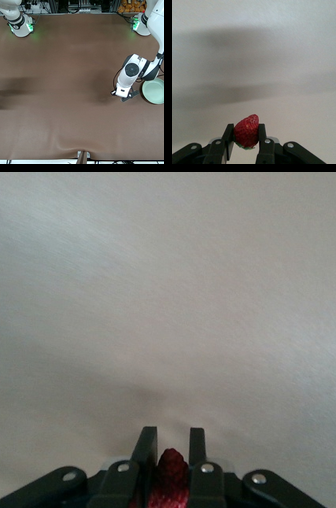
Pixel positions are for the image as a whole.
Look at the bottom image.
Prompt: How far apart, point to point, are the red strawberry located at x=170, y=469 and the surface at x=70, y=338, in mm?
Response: 101 millimeters

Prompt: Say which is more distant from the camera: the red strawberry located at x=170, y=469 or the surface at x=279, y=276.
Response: the surface at x=279, y=276

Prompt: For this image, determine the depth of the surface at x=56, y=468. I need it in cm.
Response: 20.3 centimeters

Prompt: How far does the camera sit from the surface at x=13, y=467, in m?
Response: 0.204 meters

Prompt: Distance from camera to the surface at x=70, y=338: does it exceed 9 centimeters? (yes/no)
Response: yes

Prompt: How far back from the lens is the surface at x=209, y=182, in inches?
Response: 7.2 inches

